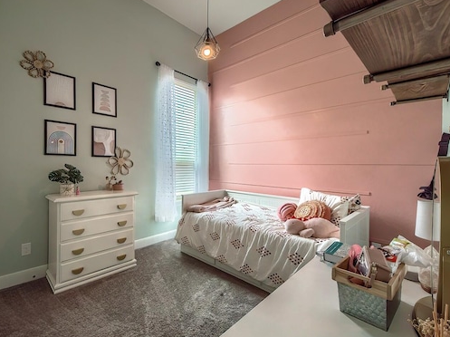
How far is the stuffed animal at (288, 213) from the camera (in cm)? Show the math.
Opposite edges: (278, 210), (295, 210)
Actual span ≈ 20.0 cm
Span in pixels = 295 - 278 = 17 px
Focal length ≈ 220 px
Depth = focal length * actual span / span in pixels = 220 * 20.0 / 17 = 258.8 cm
